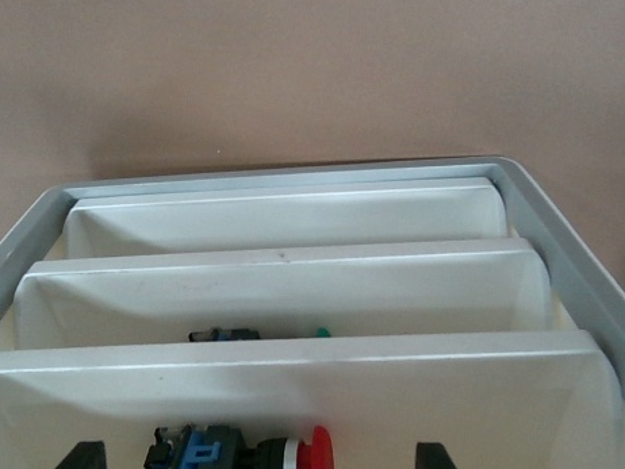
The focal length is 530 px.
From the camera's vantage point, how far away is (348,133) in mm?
316

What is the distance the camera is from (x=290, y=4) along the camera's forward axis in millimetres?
281

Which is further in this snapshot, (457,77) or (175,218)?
(175,218)

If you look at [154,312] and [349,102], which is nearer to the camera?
[154,312]

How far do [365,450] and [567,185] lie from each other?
21.0cm

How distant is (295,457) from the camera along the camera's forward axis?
20.7cm

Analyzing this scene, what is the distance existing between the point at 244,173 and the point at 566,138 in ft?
0.624

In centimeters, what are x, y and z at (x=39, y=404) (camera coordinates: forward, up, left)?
(20.8, -7.1, 11.3)

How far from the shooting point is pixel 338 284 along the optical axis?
10.23 inches

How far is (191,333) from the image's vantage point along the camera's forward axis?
0.932ft

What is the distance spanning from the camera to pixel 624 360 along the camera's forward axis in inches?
7.41

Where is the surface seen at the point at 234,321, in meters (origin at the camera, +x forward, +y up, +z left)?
(0.278, -0.047, 0.042)

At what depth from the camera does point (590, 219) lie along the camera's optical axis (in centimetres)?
34.1

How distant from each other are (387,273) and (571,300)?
0.264 feet

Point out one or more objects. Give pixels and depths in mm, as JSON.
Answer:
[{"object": "drawer", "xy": [276, 384], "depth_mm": 205}]

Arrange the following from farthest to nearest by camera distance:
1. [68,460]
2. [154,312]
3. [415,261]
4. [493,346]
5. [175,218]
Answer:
[175,218], [154,312], [415,261], [493,346], [68,460]

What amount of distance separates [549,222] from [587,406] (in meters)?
0.093

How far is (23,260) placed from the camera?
26.5 cm
